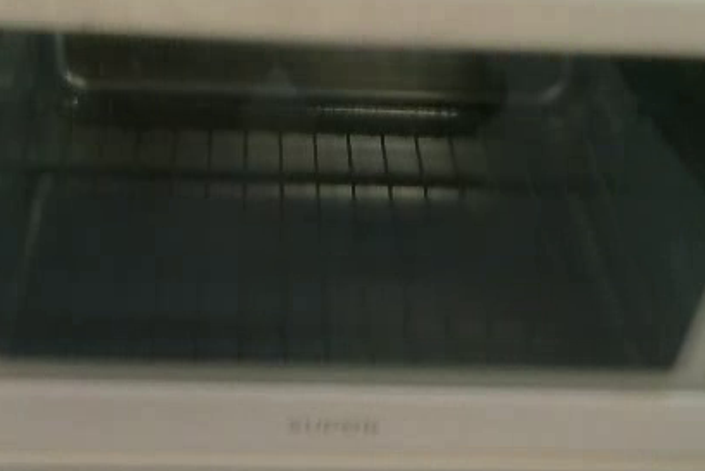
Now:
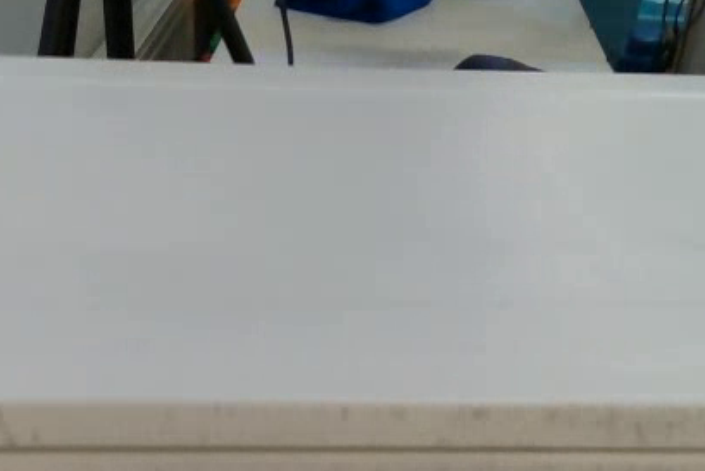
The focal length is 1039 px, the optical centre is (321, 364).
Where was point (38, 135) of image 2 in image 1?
out of view
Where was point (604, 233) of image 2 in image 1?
out of view
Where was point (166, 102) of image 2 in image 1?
out of view
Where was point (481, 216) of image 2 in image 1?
out of view
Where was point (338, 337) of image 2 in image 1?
out of view
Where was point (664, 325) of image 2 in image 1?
out of view
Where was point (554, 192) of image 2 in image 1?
out of view
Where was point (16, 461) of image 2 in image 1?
out of view
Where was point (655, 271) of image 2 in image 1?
out of view
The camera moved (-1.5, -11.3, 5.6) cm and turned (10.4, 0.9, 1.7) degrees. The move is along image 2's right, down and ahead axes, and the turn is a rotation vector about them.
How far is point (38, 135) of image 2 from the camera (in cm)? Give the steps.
In image 1: out of view, so can't triangulate
Depth by eye ≈ 45.5 cm
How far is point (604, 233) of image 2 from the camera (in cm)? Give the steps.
In image 1: out of view, so can't triangulate
Depth by eye ≈ 40.3 cm
